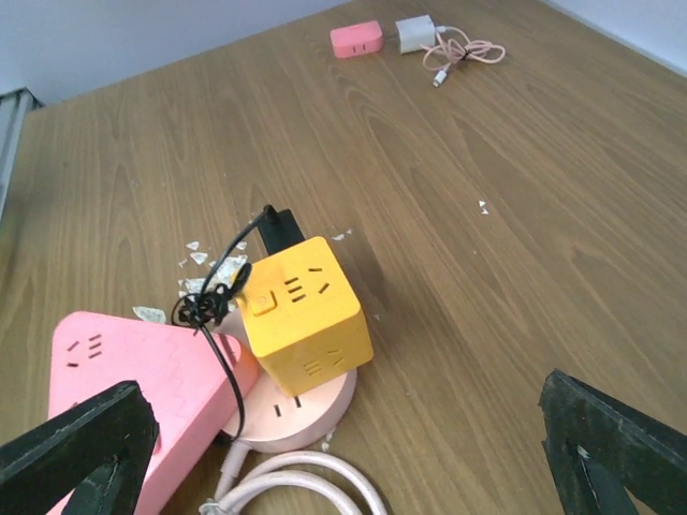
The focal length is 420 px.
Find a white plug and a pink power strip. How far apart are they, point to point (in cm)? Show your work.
White plug: at (415, 31), depth ~ 50.2 cm
Pink power strip: at (101, 351), depth ~ 25.6 cm
Difference in the image plane ~ 40.6 cm
Depth difference = 50.2 - 25.6 = 24.6 cm
Total distance = sqrt(difference in the image plane**2 + depth difference**2) = sqrt(40.6**2 + 24.6**2) = 47.5 cm
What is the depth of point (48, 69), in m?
0.615
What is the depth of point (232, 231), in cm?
38.2
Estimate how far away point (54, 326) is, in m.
0.349
